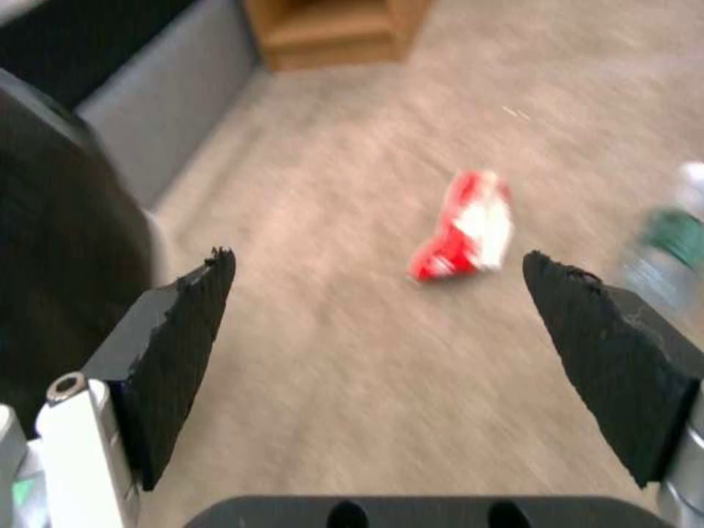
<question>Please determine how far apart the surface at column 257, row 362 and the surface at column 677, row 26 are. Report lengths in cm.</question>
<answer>About 80.9 cm.</answer>
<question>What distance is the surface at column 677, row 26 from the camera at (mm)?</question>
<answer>About 613 mm.</answer>
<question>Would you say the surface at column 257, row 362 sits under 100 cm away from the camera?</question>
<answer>Yes.</answer>
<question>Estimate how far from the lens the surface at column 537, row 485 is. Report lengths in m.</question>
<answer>About 0.321 m.</answer>
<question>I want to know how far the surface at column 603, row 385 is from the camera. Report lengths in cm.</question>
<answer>About 8.9 cm.</answer>
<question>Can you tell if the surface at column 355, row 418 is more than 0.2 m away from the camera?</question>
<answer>Yes.</answer>
